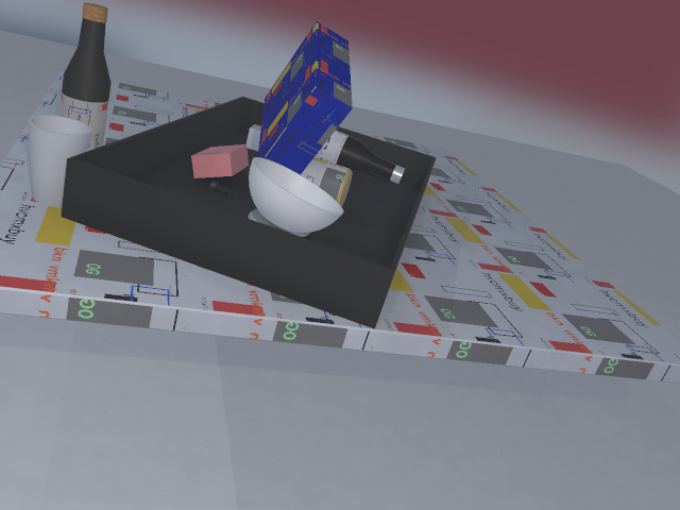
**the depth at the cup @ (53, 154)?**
76.8 cm

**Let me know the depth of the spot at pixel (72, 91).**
83.3 cm

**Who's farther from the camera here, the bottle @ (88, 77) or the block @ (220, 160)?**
the block

